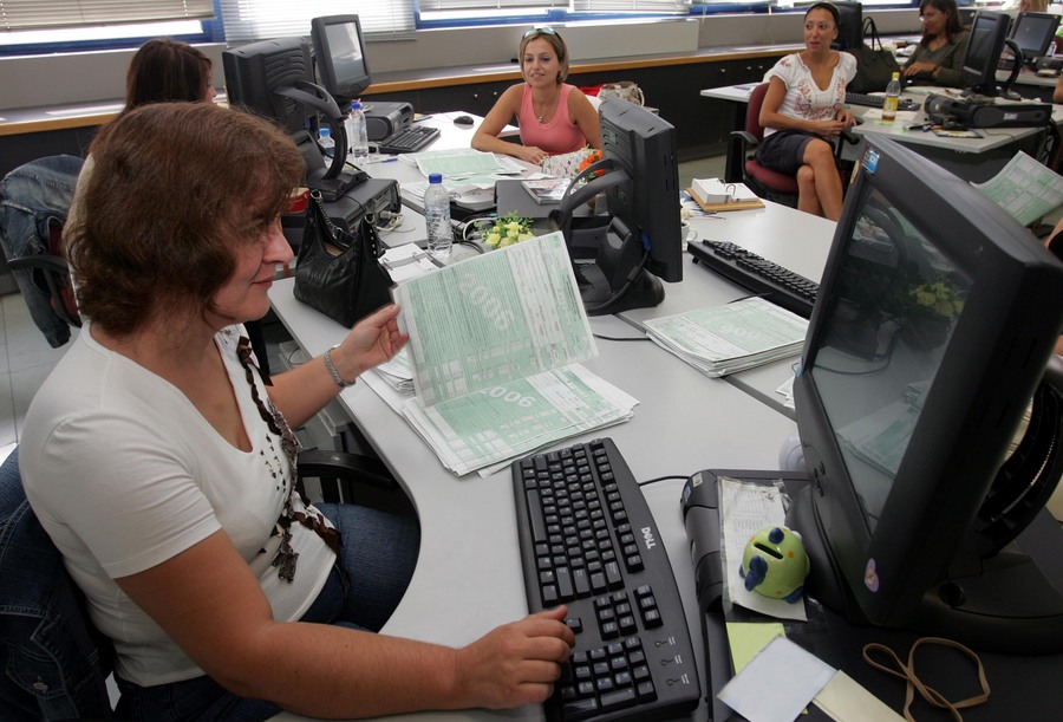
Depth-wise, of the paper document at (494, 320) and the plastic water bottle at (438, 218), the nearer is the paper document.
In the real world, the longest dimension of the plastic water bottle at (438, 218) is about 0.19 m.
The estimate for the length of the black computer monitor at (631, 212) is 0.37 m.
The scene depth at the dark handbag on back desk at (339, 267) is 1.72 m.
The plastic water bottle at (438, 218) has a width of 0.05 m.
End to end, the monitor stand at (612, 247) spans about 0.27 m.
